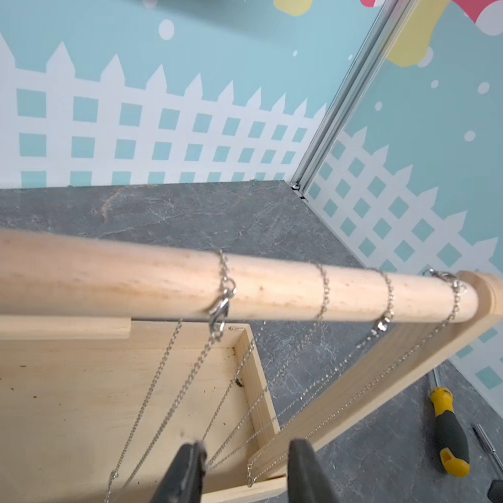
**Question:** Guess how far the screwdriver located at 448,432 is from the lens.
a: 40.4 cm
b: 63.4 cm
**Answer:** a

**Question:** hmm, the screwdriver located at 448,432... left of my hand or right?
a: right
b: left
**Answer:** a

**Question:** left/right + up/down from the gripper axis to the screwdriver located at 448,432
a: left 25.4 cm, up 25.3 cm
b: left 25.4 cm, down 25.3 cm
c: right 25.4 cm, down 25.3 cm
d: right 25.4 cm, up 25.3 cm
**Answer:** c

